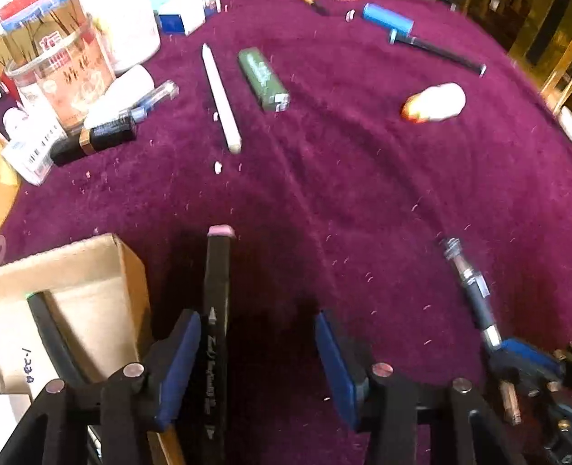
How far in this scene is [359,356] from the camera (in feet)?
0.276

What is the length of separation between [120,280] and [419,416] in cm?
15.3

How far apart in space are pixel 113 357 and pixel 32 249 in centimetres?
10.8

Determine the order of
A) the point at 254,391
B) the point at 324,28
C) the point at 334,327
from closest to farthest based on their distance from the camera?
the point at 334,327 → the point at 254,391 → the point at 324,28

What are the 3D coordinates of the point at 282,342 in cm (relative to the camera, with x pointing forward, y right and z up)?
(13.2, -0.1, -5.5)

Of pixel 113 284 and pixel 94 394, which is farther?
pixel 113 284

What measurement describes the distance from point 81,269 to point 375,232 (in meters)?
0.165

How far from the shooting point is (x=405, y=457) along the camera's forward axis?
4.3 cm

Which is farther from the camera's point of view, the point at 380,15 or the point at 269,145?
the point at 380,15

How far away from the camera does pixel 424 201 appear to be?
173 mm

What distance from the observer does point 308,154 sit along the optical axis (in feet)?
0.586

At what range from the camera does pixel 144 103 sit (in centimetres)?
18.4

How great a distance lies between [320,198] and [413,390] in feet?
0.397

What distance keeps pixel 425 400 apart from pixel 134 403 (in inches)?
3.31

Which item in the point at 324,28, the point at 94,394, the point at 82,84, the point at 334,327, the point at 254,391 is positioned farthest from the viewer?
the point at 324,28

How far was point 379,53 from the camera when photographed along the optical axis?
0.817 feet

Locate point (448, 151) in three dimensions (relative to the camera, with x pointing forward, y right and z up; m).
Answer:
(0.196, 0.135, 0.067)

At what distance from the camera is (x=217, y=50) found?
0.228m

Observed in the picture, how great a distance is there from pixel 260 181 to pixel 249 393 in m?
0.120

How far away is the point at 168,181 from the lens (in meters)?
0.164

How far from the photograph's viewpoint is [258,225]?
156mm

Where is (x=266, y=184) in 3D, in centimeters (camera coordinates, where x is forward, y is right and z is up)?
(16.7, -1.1, 2.9)

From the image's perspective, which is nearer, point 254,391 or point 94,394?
point 94,394
